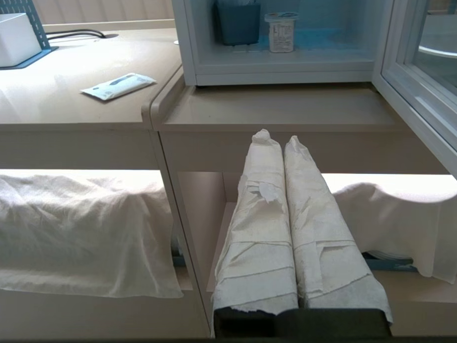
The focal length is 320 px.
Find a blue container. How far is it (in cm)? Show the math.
Pixel: (238, 18)
Edge pixels: (218, 25), (259, 24)
Apparent span = √((259 - 218)² + (25 - 24)²) = 41 px
True span ≈ 8.2 cm
Depth = focal length × true span / apparent span = 320 × 8.2 / 41 = 64.0 cm
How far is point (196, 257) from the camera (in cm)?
77.5
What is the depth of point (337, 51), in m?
0.618
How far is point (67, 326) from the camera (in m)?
1.015
